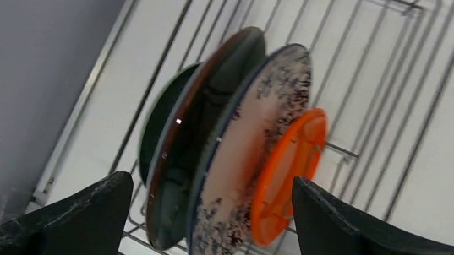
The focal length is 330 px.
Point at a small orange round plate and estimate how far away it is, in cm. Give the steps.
Location: (295, 156)
Edge pixels: (253, 241), (320, 109)
Span in the image = sqrt((320 - 253)^2 + (241 - 109)^2) = 148 px
True span: about 13.6 cm
Depth = focal length * true span / span in the image = 330 * 13.6 / 148 = 30.3 cm
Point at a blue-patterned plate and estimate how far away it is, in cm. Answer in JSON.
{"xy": [270, 99], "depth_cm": 30.4}
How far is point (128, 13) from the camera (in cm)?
45.6
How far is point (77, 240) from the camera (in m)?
0.097
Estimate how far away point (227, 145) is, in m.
0.257
